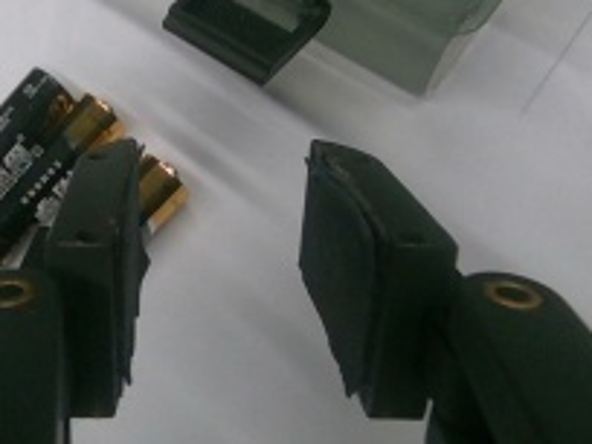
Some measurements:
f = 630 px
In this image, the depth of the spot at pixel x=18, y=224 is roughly fourteen centimetres.
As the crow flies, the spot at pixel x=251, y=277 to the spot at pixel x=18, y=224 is five centimetres.
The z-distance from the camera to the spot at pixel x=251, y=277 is fifteen centimetres.
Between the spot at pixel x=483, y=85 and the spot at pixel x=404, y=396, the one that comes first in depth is the spot at pixel x=404, y=396.
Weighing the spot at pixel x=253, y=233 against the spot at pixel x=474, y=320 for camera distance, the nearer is the spot at pixel x=474, y=320.
